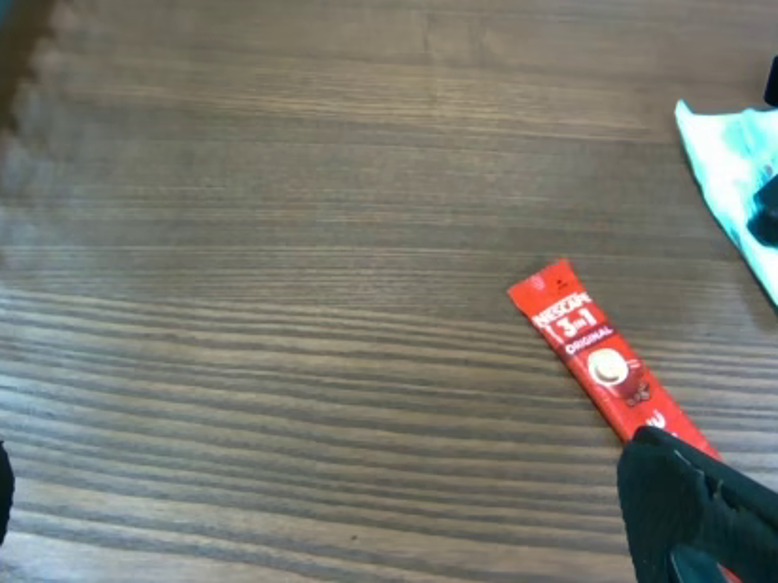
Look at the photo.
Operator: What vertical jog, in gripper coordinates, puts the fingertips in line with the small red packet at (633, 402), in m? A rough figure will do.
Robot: Shift 0.10 m down.
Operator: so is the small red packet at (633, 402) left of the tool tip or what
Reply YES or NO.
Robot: NO
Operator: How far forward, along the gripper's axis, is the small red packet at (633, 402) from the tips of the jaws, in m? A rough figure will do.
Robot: 0.13 m in the pointing direction.
